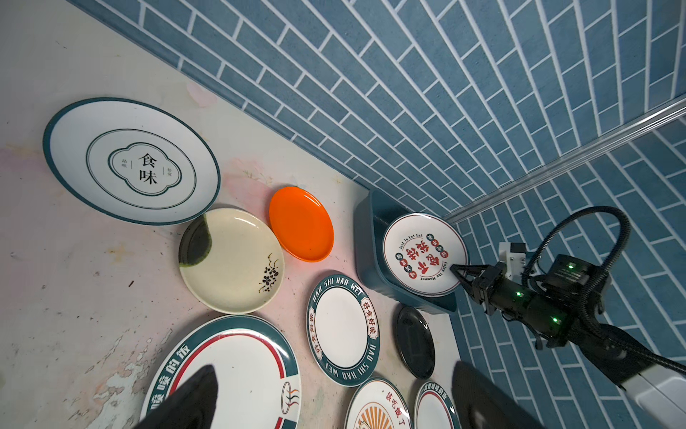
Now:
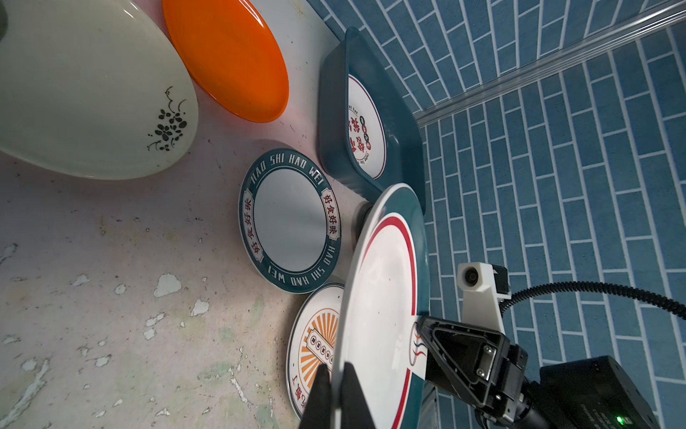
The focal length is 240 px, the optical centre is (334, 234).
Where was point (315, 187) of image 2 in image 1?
[356, 298]
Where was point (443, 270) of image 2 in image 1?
[493, 364]
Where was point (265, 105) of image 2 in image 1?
[319, 248]
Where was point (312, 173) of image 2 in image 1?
[353, 287]
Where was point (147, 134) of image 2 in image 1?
[258, 283]
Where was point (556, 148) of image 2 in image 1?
[568, 238]
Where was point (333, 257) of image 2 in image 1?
[375, 354]
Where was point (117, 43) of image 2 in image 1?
[249, 238]
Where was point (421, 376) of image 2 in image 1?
out of view
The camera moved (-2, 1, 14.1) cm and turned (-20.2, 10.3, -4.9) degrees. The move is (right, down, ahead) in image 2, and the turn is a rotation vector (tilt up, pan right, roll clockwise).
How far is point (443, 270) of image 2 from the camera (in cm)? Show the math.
Same point in image 1: (493, 364)
Lens distortion: small, but non-square pixels can throw off triangulation
Estimated depth ≈ 72.6 cm
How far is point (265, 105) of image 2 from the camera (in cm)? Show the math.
Same point in image 1: (319, 248)
Lens distortion: small, but non-square pixels can throw off triangulation
Estimated depth ≈ 31.4 cm
